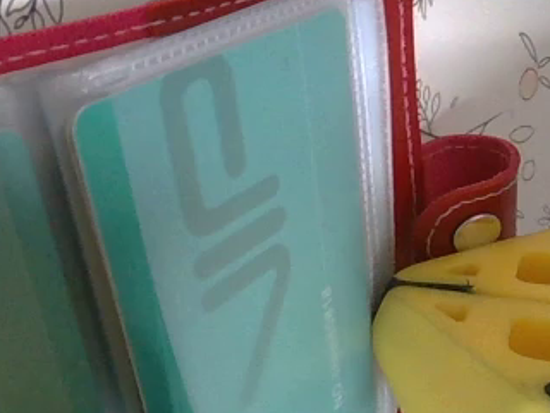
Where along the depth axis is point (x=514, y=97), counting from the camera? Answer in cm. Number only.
17.1
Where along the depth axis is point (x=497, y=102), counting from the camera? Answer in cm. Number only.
16.6
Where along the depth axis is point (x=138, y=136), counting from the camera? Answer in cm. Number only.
8.3
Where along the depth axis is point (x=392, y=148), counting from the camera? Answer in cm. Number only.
13.3
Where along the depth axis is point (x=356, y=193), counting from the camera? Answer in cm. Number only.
12.3
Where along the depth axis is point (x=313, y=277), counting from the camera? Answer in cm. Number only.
11.7
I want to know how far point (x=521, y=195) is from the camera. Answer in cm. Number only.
18.3
